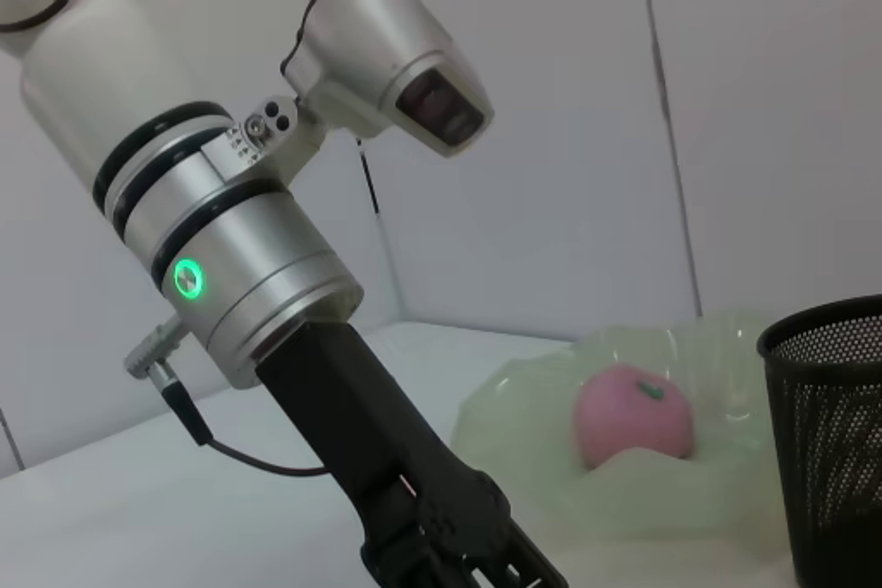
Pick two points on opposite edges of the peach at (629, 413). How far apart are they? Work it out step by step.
Physical size ≈ 6.1 cm
Endpoints: (574, 420), (690, 406)
Size in the image = sqrt((690 - 574)^2 + (420 - 406)^2) = 117 px
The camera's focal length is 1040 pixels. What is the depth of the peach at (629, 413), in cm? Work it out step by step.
Distance = focal length * physical size / size in the image = 1040 * 6.1 / 117 = 54.2 cm
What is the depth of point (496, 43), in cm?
78.9
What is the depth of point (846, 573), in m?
0.396
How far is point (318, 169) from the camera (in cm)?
100.7
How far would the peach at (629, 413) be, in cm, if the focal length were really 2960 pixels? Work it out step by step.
Distance = focal length * physical size / size in the image = 2960 * 6.1 / 117 = 154.3 cm
